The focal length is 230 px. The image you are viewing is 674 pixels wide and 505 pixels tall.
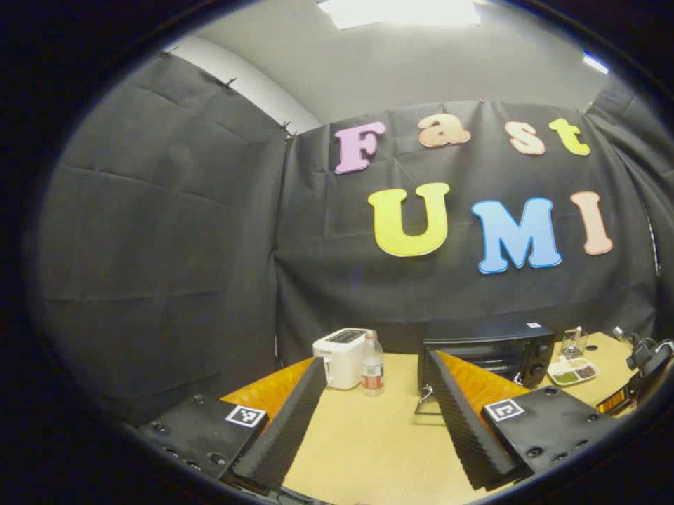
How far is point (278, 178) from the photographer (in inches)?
47.74

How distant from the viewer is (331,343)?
1.993 ft

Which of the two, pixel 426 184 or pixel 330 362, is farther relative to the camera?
pixel 426 184

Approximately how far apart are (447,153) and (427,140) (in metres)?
0.149

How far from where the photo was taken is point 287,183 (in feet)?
3.952

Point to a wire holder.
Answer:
(573, 342)

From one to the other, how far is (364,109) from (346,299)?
8.227ft

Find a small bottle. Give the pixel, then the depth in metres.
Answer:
(373,363), 0.518 metres

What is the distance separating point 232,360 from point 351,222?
85.5 centimetres

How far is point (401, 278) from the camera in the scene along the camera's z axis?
85.0 centimetres

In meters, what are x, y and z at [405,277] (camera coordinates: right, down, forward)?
(0.267, 0.111, 0.844)

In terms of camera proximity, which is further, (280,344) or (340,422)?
(280,344)

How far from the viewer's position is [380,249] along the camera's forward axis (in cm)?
90.9

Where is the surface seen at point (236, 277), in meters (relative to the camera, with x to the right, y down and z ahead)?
(-0.425, 0.114, 0.871)

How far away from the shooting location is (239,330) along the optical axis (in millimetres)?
816

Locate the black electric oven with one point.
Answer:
(487,351)

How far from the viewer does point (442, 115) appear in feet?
3.106

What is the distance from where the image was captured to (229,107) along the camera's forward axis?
97.0cm

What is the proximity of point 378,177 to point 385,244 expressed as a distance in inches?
15.84

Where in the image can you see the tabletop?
(368, 449)

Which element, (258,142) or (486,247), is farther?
(258,142)
